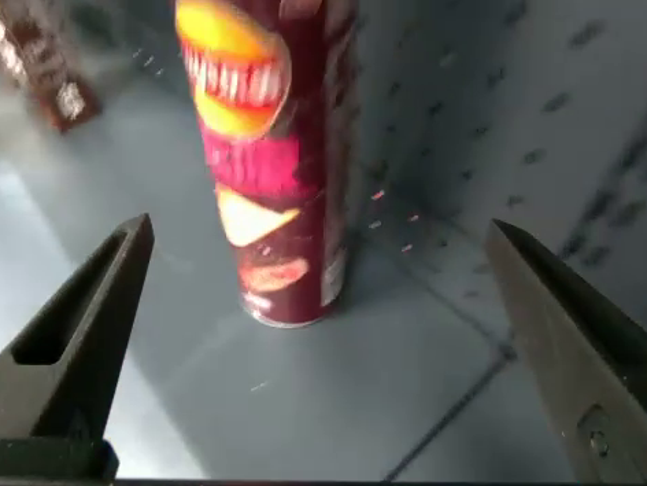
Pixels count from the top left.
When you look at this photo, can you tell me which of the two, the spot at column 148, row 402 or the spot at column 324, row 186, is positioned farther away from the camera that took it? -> the spot at column 148, row 402
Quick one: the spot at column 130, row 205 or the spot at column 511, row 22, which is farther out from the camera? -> the spot at column 130, row 205
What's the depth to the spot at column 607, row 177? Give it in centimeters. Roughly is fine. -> 19cm
